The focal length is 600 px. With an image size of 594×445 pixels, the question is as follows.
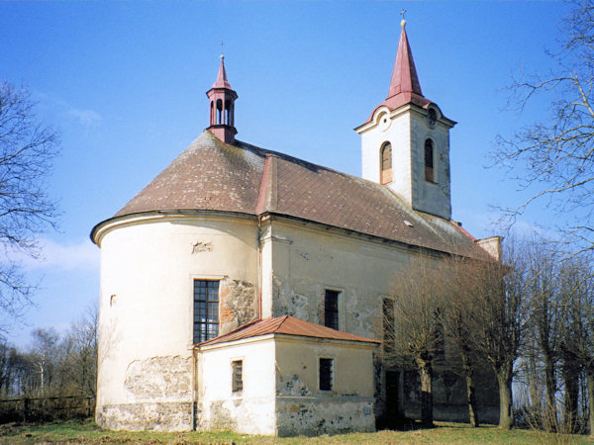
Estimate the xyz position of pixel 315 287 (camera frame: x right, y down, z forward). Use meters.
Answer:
(0.67, 2.38, 21.95)

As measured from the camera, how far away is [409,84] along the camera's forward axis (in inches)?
1321

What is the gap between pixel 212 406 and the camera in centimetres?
1898

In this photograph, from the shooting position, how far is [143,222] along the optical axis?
21156mm

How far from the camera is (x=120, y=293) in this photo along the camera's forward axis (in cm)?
2109

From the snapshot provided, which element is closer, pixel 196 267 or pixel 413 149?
pixel 196 267

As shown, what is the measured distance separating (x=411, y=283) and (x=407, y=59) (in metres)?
16.7

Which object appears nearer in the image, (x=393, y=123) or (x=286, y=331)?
(x=286, y=331)

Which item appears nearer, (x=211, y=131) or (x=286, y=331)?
(x=286, y=331)

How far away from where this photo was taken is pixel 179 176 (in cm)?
2261

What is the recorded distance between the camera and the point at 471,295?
22.8m

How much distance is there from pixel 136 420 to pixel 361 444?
8227 millimetres

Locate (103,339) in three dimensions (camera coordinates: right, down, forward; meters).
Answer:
(-6.97, 4.23, 21.50)

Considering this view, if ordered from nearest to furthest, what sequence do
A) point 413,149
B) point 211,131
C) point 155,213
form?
point 155,213, point 211,131, point 413,149

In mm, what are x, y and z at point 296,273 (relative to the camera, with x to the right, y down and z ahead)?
(-18, 1835, 21484)

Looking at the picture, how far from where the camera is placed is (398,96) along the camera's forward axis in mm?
33312

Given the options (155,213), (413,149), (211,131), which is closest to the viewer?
(155,213)

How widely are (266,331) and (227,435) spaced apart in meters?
3.18

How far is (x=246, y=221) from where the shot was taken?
2128cm

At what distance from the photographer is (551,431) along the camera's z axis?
36.8ft

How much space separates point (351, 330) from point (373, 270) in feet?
9.07

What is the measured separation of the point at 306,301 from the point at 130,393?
22.1ft

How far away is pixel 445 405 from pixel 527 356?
4650mm
